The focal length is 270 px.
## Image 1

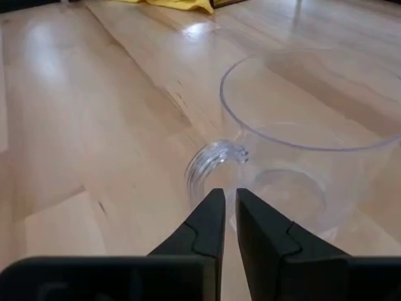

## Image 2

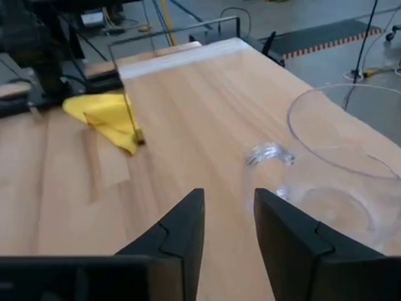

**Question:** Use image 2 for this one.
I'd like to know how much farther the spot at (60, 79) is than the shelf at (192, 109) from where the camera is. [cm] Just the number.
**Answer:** 31

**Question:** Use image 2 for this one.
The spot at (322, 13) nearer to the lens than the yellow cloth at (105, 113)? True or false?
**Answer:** false

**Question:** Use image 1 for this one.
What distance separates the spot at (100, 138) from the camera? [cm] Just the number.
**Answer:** 22

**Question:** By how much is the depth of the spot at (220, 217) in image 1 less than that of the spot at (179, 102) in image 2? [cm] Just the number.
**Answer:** 23

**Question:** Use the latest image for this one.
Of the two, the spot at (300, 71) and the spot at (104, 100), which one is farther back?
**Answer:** spot at (300, 71)

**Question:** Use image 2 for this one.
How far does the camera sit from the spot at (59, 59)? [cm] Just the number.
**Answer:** 60

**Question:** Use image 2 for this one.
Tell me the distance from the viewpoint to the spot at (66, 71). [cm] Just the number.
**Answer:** 66

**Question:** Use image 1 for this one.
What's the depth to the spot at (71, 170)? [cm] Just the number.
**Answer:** 20

